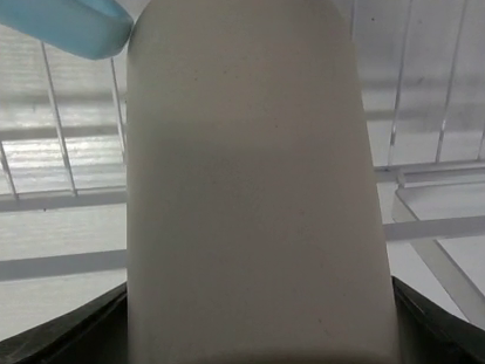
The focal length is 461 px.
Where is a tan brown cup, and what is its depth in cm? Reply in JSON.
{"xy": [255, 207], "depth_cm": 10.0}
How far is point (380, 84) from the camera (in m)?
0.262
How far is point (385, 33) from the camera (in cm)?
24.8
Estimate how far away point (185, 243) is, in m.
0.099
